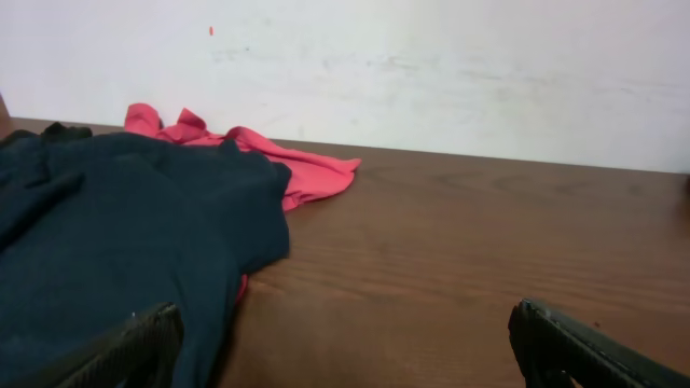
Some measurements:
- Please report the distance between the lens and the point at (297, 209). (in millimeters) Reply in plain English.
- The camera is separated from the point at (297, 209) by 433 mm.
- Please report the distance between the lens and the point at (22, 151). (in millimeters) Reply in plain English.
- The camera is separated from the point at (22, 151) by 394 mm.
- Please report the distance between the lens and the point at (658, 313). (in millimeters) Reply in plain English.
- The camera is separated from the point at (658, 313) by 341 mm.
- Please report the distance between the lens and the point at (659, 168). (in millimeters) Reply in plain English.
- The camera is separated from the point at (659, 168) by 655 mm.
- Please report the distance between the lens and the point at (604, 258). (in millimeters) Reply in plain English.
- The camera is separated from the point at (604, 258) by 409 mm.
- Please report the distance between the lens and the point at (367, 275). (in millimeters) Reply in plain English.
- The camera is separated from the point at (367, 275) by 347 mm.
